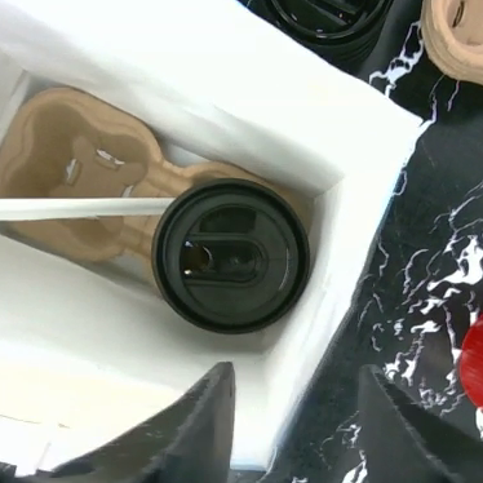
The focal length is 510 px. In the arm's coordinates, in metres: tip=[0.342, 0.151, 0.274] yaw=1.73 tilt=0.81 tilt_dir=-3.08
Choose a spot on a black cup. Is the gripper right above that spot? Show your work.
Black cup: at (339, 25)
Where the gripper would land: (276, 326)
Gap right in the picture ≈ 0.048 m
Gap up in the picture ≈ 0.196 m
Picture right, in the arm's axes = (cos(yaw), sin(yaw)) = (cos(1.73), sin(1.73)) = (-0.159, 0.987)
Picture up, in the arm's axes = (-sin(yaw), cos(yaw)) = (-0.987, -0.159)
Move = gap right × picture right + gap up × picture up = 0.048 × (-0.159, 0.987) + 0.196 × (-0.987, -0.159) = (-0.201, 0.016) m
Target = tip + move = (0.342, 0.151) + (-0.201, 0.016) = (0.141, 0.167) m
Length of the move = √((-0.201)² + 0.016²) = 0.202 m
Lined up (within 0.02 m)? 0.202 ≥ 0.02, so no
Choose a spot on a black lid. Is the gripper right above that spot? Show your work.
Black lid: at (229, 240)
Where the gripper would land: (276, 326)
Gap right in the picture ≈ -0.025 m
Gap up in the picture ≈ 0.048 m
Picture right, in the arm's axes = (cos(yaw), sin(yaw)) = (cos(1.73), sin(1.73)) = (-0.159, 0.987)
Picture up, in the arm's axes = (-sin(yaw), cos(yaw)) = (-0.987, -0.159)
Move = gap right × picture right + gap up × picture up = -0.025 × (-0.159, 0.987) + 0.048 × (-0.987, -0.159) = (-0.043, -0.032) m
Target = tip + move = (0.342, 0.151) + (-0.043, -0.032) = (0.299, 0.119) m
Length of the move = √((-0.043)² + (-0.032)²) = 0.054 m
Lined up (within 0.02 m)? 0.054 ≥ 0.02, so no
